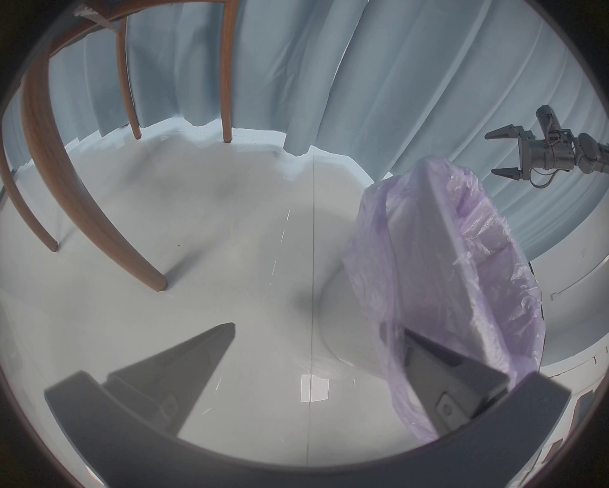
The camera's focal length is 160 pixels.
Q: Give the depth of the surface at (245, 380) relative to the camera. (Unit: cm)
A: About 18.2 cm.
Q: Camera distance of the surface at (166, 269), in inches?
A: Maybe 8.7 in.
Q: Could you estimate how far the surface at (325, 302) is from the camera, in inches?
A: Around 10.5 in.
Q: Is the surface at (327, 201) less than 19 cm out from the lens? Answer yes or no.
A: No.
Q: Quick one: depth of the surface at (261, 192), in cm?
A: The depth is 34.8 cm.
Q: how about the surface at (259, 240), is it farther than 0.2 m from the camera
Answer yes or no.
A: Yes.
